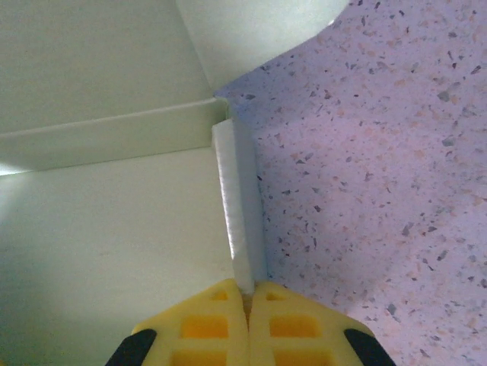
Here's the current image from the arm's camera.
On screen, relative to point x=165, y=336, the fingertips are higher.
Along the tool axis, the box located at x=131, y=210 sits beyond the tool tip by 0.037 m.
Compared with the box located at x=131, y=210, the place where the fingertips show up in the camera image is lower.
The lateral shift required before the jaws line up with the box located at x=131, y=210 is 0.048 m to the left.
